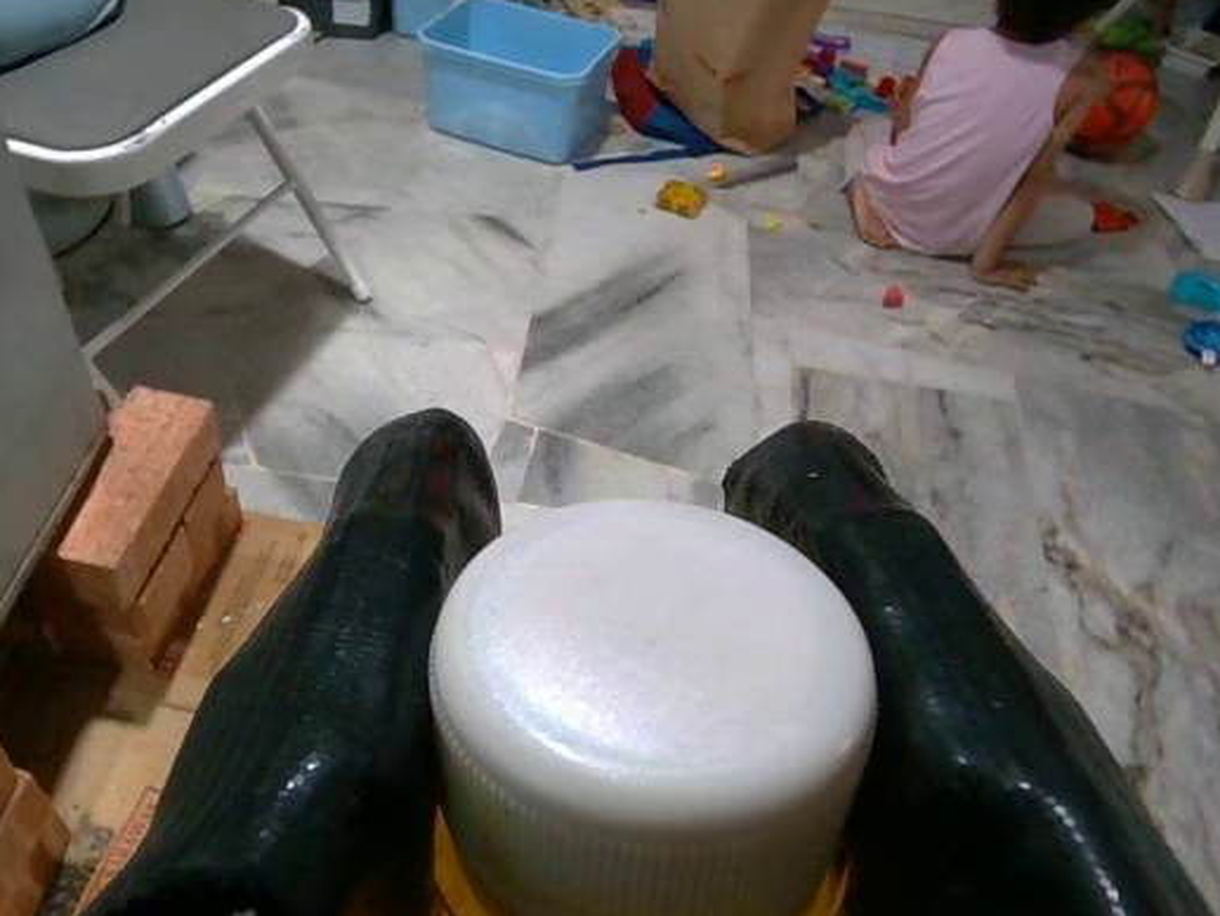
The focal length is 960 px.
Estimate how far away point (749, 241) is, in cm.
151.7
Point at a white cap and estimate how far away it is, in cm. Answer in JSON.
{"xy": [654, 723], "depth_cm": 5.7}
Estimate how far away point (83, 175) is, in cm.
83.6
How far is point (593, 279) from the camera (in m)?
1.415
